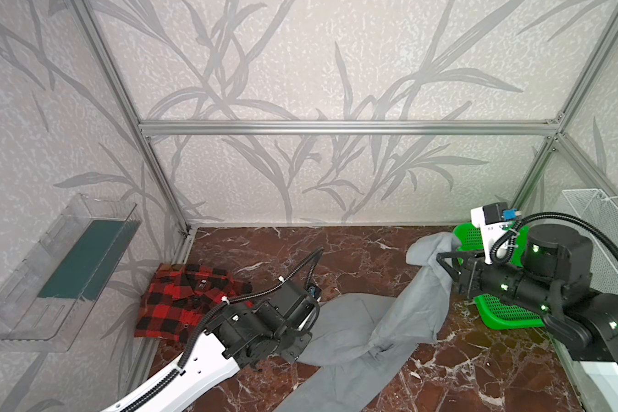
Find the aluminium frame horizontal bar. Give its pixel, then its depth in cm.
(145, 126), 96.4 cm
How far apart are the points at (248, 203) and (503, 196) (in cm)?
91.1
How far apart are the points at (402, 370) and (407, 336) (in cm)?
15.0
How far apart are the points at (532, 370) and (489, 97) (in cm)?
75.4
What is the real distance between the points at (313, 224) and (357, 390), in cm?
63.1
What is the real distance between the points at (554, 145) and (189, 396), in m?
1.124
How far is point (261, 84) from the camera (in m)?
0.901
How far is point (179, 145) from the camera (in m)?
1.036
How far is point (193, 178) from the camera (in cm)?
113.1
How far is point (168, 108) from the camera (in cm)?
94.8
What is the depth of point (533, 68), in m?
0.873
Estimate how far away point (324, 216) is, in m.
1.267
